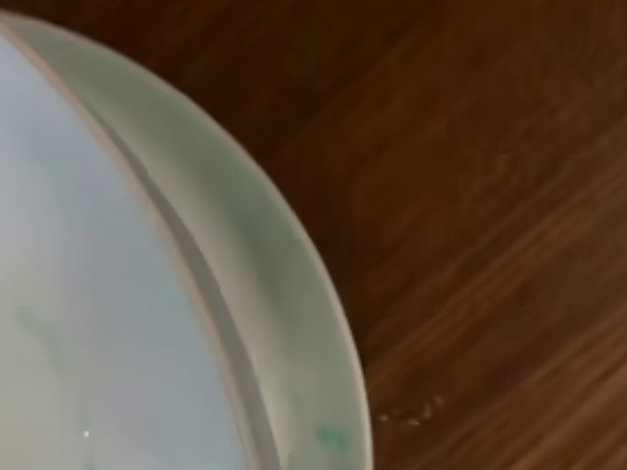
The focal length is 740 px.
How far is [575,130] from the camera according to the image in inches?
6.24

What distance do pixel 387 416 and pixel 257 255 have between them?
0.05m

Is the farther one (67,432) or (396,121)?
(396,121)

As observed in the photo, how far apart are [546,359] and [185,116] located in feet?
0.31

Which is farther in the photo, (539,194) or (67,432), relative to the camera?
(539,194)

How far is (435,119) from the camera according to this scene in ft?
0.53

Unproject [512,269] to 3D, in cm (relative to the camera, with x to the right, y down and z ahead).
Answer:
(4.3, 0.7, 16.0)

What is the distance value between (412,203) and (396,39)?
0.04 m

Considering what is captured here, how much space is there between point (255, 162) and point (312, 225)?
0.060 feet

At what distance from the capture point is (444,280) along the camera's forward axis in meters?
0.16

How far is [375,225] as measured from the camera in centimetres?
16.1

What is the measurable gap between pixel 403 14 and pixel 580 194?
0.175ft

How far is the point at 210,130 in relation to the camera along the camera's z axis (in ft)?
0.52

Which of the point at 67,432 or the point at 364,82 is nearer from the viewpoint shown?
the point at 67,432

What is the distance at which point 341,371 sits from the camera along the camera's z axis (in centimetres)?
15.6

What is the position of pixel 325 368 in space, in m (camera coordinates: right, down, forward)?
(0.003, 0.029, 0.156)

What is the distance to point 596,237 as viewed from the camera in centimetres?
15.9

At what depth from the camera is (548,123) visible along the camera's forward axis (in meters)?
0.16

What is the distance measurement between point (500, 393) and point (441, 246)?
3.5cm

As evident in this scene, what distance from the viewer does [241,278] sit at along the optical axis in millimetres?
157

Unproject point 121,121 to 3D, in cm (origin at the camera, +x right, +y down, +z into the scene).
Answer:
(-4.1, -2.4, 15.7)
